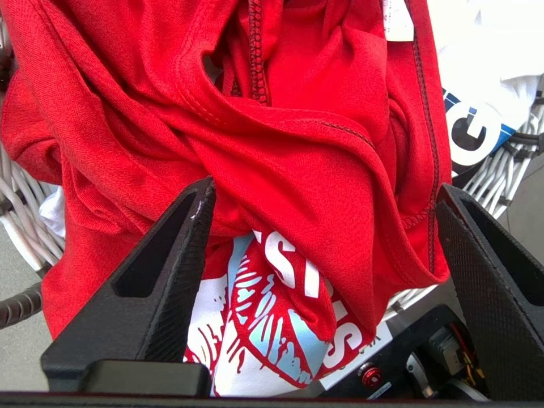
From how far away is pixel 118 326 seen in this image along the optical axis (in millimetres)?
72

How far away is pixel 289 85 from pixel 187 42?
1.94 inches

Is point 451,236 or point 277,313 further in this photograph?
point 277,313

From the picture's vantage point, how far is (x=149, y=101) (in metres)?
0.164

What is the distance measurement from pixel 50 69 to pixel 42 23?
17mm

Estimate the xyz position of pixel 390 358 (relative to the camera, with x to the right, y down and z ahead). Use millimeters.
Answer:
(154, 200, 469)

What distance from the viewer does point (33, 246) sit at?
21.3cm

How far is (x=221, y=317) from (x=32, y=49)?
5.36 inches

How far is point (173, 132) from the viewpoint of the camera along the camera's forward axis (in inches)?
6.54

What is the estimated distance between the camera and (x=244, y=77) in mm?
177

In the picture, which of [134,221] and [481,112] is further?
[481,112]

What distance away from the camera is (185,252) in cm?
9.5

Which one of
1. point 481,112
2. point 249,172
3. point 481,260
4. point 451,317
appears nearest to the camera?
point 481,260

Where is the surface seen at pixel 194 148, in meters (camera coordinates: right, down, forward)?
(-0.034, -0.024, 0.166)

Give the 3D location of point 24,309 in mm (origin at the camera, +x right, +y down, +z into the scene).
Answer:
(-123, 53, 193)

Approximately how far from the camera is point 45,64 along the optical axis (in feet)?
0.506

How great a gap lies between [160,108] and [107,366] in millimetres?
122

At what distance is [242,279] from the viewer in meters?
0.171

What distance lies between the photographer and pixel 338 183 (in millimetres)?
160

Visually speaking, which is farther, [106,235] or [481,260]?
[106,235]

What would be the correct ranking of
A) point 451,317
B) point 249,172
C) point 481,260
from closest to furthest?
point 481,260 → point 249,172 → point 451,317

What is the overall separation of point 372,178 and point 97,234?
13.4 centimetres

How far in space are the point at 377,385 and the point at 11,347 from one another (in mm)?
509
